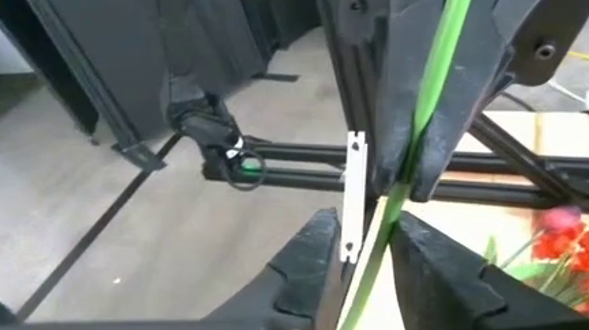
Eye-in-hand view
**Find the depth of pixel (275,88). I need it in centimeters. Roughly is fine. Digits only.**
249

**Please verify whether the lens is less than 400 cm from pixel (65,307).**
yes

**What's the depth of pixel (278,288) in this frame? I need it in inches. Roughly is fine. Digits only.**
3

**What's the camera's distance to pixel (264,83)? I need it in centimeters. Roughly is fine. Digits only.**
258

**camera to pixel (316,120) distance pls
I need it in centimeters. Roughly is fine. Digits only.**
216

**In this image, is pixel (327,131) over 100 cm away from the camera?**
yes

